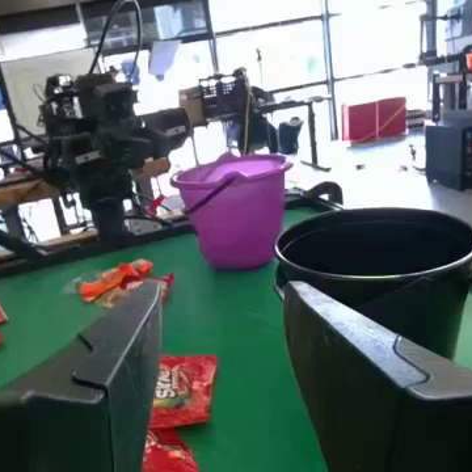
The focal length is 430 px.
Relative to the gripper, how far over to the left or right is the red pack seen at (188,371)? My estimate is 14 millimetres left.
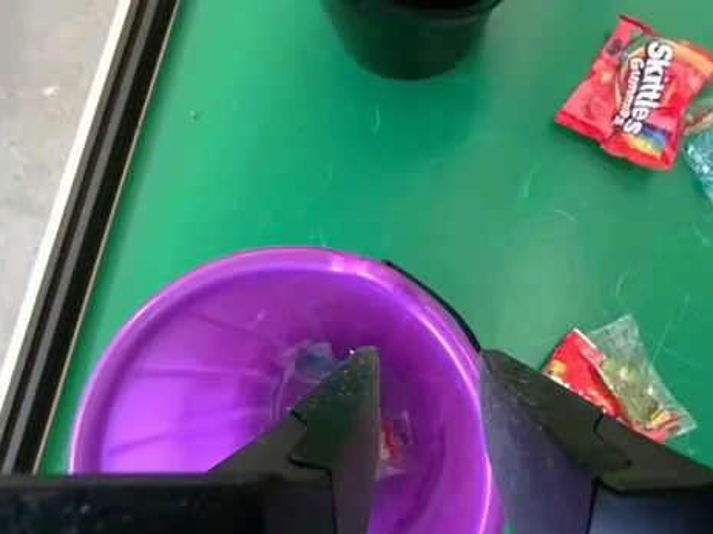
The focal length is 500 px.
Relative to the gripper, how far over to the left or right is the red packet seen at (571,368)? My estimate is 104 millimetres right.
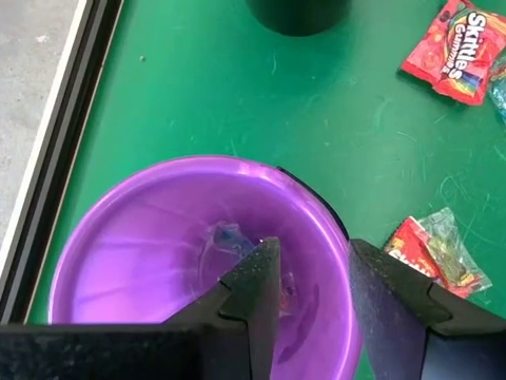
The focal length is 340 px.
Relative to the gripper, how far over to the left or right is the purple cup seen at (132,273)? My estimate is 117 millimetres left.
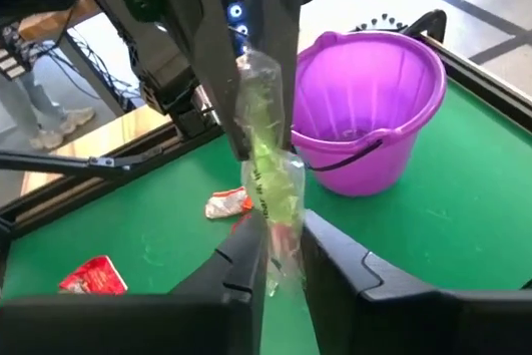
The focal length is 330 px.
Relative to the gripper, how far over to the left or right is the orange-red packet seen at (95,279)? My estimate is 223 millimetres left.
